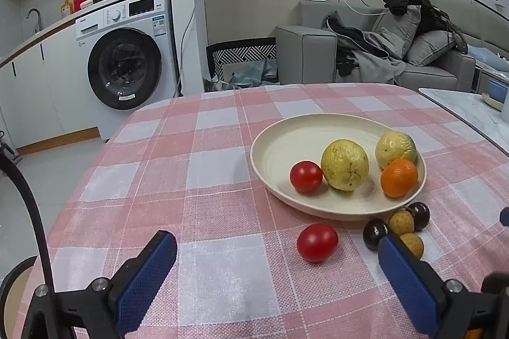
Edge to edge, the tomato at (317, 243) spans 3 cm.
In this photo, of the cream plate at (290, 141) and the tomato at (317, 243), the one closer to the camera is the tomato.
